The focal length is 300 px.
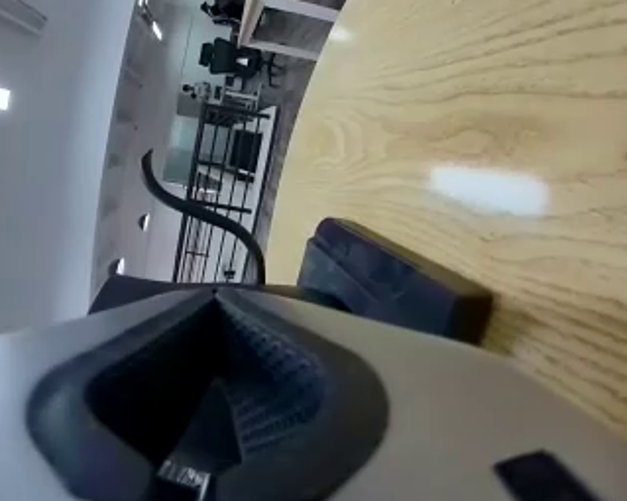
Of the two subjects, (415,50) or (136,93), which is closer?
(415,50)

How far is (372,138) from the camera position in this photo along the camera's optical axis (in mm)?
242

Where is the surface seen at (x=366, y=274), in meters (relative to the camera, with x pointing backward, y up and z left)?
(-0.200, -0.015, -0.033)

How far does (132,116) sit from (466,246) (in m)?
5.754

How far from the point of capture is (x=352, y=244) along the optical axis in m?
0.221

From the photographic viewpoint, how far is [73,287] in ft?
12.034

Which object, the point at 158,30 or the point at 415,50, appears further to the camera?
the point at 158,30

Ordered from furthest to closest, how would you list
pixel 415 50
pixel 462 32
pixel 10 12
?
pixel 10 12, pixel 415 50, pixel 462 32

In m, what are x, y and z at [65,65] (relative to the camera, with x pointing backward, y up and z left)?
(-2.402, 2.258, 3.155)

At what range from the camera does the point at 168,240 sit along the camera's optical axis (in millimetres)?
5711

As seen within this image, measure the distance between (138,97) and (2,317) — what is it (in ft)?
14.824

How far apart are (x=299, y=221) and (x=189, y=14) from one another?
18.540 ft

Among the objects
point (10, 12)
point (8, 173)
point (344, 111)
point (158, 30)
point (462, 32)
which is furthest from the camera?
point (158, 30)

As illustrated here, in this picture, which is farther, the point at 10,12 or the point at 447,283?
the point at 10,12

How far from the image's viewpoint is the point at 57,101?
2.554m

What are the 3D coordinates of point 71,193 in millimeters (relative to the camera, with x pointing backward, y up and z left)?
(-3132, 578, 3246)

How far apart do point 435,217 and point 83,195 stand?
14.464ft

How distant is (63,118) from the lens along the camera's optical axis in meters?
2.689

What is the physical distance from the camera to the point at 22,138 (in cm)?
253.9

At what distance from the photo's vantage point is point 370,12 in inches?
9.20

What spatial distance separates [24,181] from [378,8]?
4789 mm

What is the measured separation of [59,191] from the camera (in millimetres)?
3055

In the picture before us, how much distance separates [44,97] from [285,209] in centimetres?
435.9
